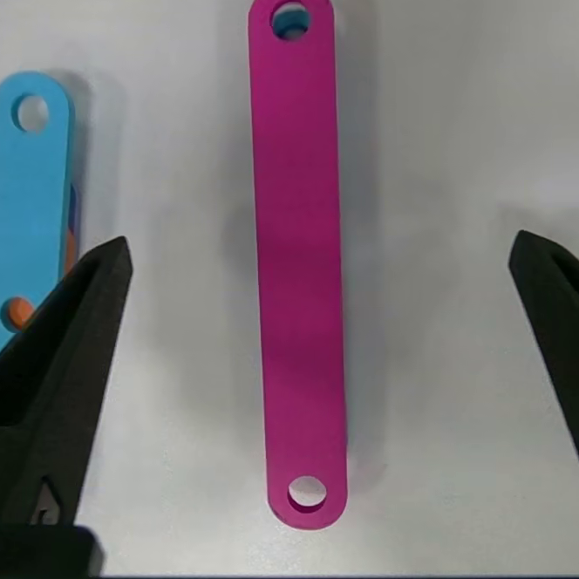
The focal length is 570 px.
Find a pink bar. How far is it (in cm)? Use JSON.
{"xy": [298, 253], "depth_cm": 13.3}
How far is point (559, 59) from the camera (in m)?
0.136
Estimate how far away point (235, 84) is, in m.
0.144
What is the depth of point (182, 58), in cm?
14.5
